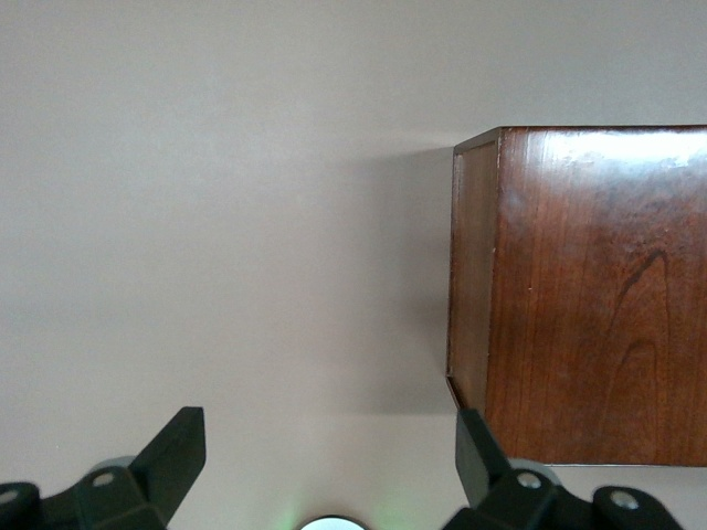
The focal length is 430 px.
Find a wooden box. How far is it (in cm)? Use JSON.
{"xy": [578, 282], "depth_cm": 41.0}
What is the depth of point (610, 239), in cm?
40.2
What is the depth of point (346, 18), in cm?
56.6
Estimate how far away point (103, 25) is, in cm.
57.5
